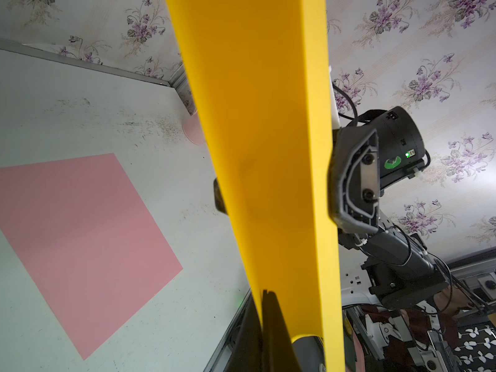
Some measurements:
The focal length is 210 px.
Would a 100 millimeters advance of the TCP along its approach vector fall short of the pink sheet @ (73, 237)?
yes
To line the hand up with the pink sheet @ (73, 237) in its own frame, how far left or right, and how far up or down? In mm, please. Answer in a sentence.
Move 324 millimeters left and 149 millimeters down.
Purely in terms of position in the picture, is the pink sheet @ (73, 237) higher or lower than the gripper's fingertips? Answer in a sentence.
The pink sheet @ (73, 237) is higher in the picture.
